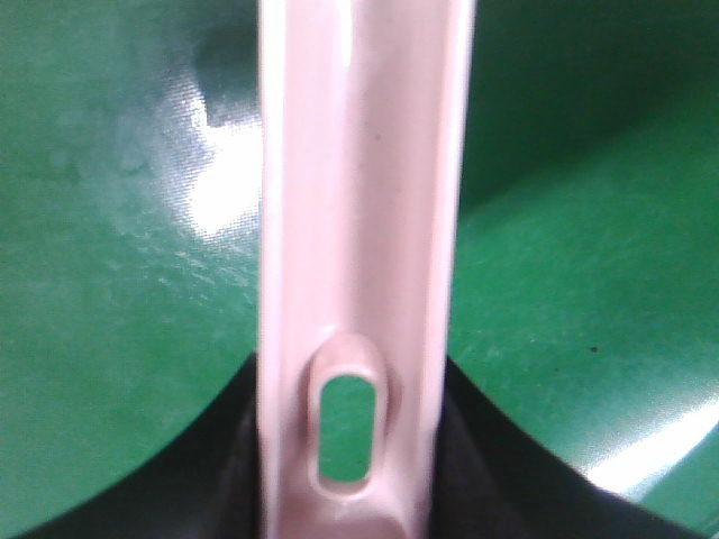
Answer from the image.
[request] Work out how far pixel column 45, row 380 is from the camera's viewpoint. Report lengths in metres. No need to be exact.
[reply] 0.22
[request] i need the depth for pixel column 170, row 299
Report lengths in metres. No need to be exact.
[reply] 0.19
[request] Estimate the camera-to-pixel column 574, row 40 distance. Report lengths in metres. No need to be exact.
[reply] 0.15
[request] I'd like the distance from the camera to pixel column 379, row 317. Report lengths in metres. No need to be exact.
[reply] 0.11
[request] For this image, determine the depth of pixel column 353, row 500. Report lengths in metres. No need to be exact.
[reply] 0.10
